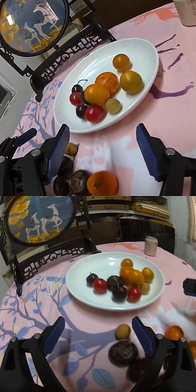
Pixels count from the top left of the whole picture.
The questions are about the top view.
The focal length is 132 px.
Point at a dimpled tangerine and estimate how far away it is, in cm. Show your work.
Location: (108, 81)
Opposite edges: (99, 74), (117, 90)
Span in pixels = sqrt((117 - 99)^2 + (90 - 74)^2) = 24 px
True span ≈ 4.5 cm
Depth = focal length * true span / span in pixels = 132 * 4.5 / 24 = 24.8 cm
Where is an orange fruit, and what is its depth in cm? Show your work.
Location: (96, 94)
Opposite edges: (83, 94), (109, 94)
Span in pixels = 109 - 83 = 26 px
True span ≈ 4.3 cm
Depth = focal length * true span / span in pixels = 132 * 4.3 / 26 = 21.8 cm
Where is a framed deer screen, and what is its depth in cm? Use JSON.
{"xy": [31, 17], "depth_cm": 36.8}
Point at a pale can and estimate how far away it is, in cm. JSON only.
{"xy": [187, 7], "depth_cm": 21.2}
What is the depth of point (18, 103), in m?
1.189
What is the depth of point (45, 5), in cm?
35.7
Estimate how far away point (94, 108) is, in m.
0.214
